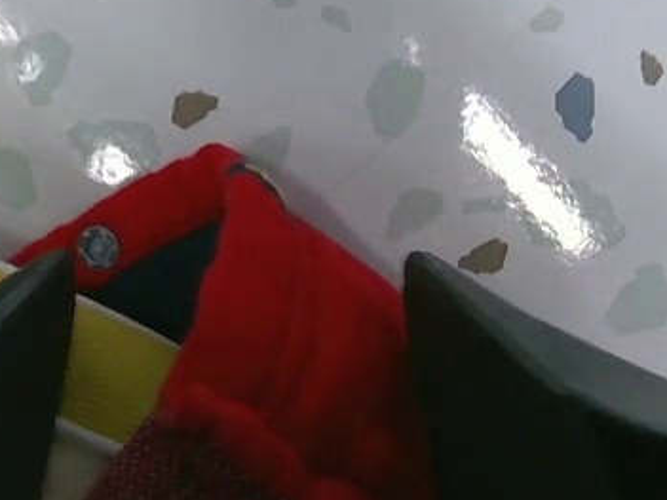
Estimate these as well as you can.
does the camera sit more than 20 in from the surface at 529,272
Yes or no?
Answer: no
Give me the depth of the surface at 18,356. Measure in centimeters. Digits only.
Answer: 10.7
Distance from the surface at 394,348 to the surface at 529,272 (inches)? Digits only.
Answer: 2.6
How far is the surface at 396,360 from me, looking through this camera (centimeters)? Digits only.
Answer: 14.0
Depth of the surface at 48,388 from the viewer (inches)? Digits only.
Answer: 4.9
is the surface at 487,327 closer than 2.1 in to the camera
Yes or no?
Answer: no
